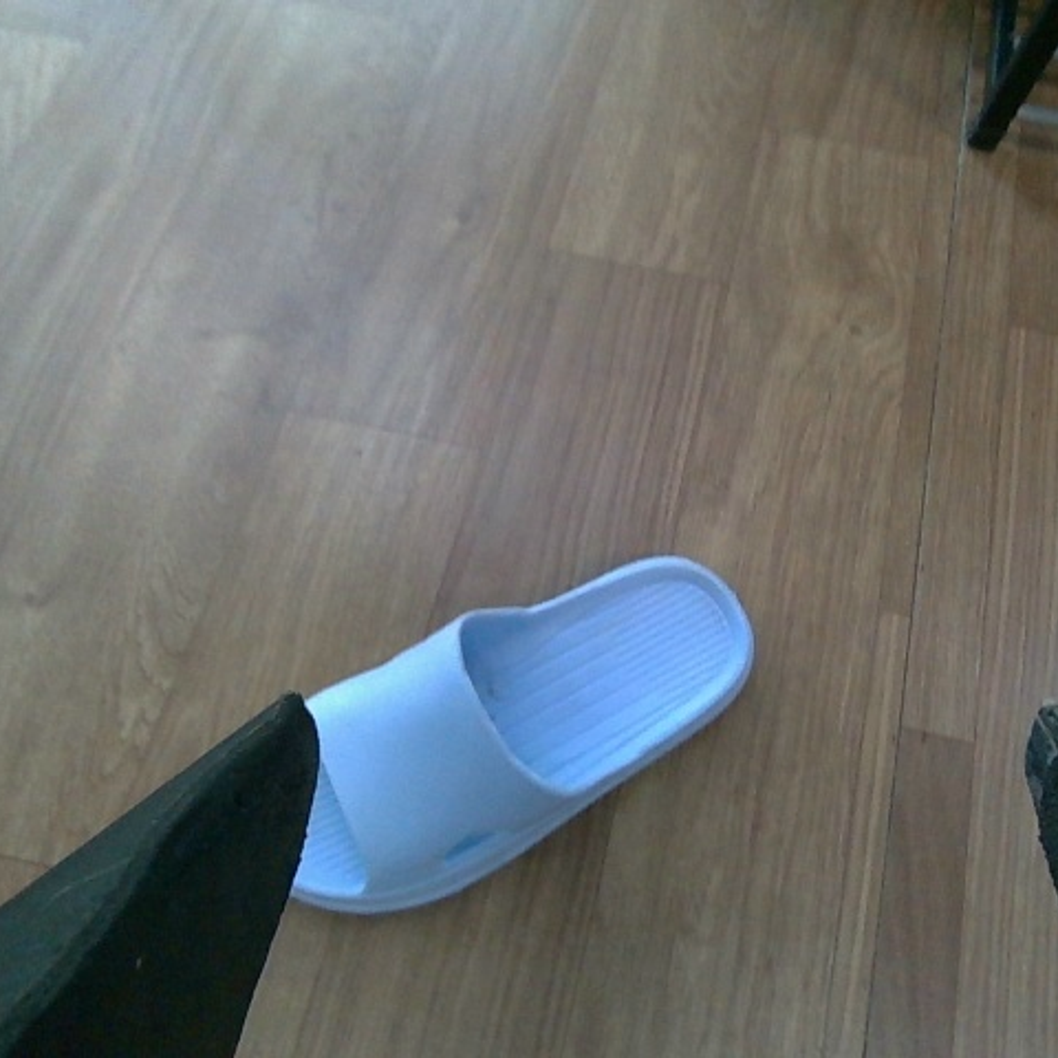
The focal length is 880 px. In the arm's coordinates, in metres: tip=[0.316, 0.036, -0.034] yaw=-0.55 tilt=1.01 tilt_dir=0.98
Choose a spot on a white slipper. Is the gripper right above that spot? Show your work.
White slipper: at (466, 748)
Spot straight below the gripper: (539, 927)
Offset right in the picture ≈ -0.034 m
Offset up in the picture ≈ 0.061 m
Picture right, in the arm's axes = (cos(yaw), sin(yaw)) = (cos(-0.55), sin(-0.55)) = (0.853, -0.523)
Picture up, in the arm's axes = (-sin(yaw), cos(yaw)) = (0.523, 0.853)
Move = offset right × picture right + offset up × picture up = -0.034 × (0.853, -0.523) + 0.061 × (0.523, 0.853) = (0.003, 0.070) m
Goal = tip + move = (0.316, 0.036) + (0.003, 0.070) = (0.319, 0.106) m
Length of the move = √(0.003² + 0.070²) = 0.070 m
Lined up (within 0.02 m)? 0.070 ≥ 0.02, so no
